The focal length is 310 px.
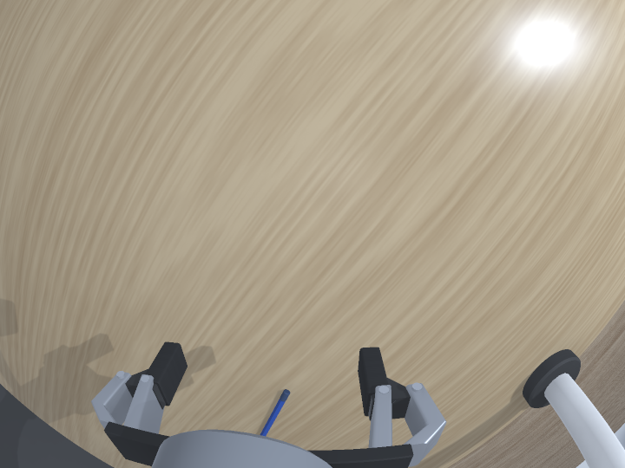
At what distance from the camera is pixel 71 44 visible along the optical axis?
0.548 ft

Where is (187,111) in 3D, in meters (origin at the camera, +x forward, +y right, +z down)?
(0.194, -0.088, -0.086)

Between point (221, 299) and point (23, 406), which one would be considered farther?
point (23, 406)

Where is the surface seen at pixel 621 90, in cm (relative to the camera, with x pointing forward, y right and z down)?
(18.2, 32.2, -14.9)

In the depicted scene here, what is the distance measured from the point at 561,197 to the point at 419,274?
0.515ft

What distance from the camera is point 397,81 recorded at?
0.626 ft

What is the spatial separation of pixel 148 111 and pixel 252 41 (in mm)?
89

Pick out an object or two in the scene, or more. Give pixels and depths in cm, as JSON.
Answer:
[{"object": "pencil", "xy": [275, 412], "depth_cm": 28.1}]

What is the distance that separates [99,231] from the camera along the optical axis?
0.724 ft

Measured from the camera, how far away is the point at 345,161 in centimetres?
20.9

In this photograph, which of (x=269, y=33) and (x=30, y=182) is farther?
(x=30, y=182)

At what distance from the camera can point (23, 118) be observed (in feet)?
0.60

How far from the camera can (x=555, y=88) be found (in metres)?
0.19

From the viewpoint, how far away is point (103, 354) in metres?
0.27

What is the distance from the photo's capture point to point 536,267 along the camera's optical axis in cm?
24.2

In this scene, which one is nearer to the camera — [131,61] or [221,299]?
[131,61]

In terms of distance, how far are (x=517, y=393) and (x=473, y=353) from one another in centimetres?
13.6

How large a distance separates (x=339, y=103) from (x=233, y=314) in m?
0.18
